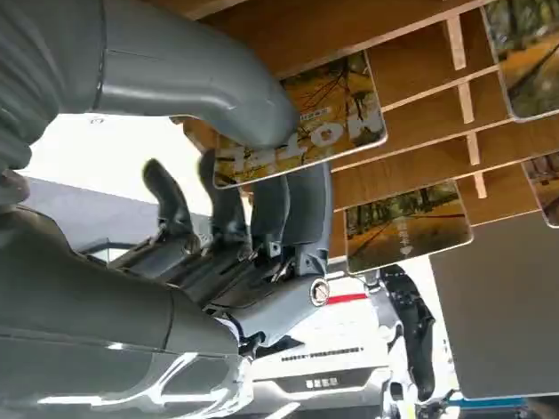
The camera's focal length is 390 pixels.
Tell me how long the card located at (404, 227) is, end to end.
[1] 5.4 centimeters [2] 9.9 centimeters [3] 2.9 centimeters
[1]
